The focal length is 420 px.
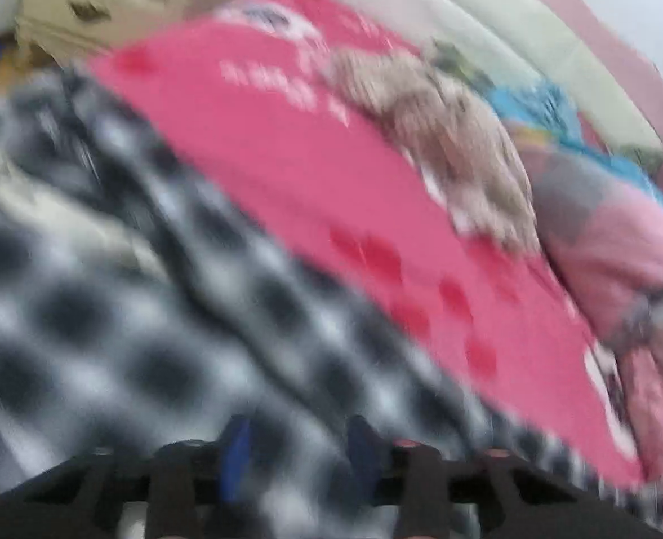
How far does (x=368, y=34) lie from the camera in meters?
0.93

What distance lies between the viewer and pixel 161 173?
0.29 metres

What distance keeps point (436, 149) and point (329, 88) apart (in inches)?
7.04

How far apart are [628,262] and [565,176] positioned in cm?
18.2

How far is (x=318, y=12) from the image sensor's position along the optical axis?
0.86 metres

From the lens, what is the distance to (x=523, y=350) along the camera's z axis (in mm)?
447

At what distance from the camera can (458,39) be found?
1052mm

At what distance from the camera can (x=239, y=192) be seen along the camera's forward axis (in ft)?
1.11

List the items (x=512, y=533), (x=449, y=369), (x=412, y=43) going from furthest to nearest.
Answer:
1. (x=412, y=43)
2. (x=449, y=369)
3. (x=512, y=533)

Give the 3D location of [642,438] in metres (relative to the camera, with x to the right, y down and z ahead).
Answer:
(0.478, 0.230, 0.471)

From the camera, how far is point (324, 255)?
35.6 centimetres

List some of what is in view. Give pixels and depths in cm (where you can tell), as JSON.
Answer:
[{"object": "pink bed", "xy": [306, 166], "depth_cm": 41.9}, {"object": "checked shirt", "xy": [80, 291]}]

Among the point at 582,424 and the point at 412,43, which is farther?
the point at 412,43

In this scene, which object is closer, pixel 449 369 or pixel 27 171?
pixel 27 171

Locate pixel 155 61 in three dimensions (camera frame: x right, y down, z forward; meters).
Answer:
(-0.185, -0.236, 0.396)

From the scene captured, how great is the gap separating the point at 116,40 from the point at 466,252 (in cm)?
101.5

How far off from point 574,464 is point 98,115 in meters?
0.58

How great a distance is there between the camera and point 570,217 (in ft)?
2.02
